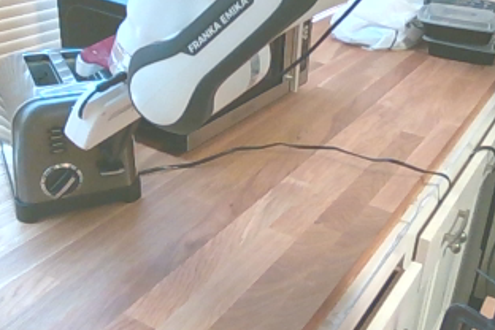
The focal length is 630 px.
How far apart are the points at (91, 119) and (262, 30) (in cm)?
28.2
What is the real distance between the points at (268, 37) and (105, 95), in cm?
27.0
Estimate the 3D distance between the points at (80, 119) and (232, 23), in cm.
27.4
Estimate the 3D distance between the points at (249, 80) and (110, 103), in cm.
17.3
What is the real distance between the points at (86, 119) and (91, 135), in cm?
2.2
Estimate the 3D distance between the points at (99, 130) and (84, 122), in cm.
2.3
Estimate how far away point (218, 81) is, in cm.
61.4
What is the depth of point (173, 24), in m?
0.708
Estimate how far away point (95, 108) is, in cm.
73.8
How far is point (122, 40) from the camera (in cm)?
74.3
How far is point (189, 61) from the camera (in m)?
0.610
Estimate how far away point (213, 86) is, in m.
0.618
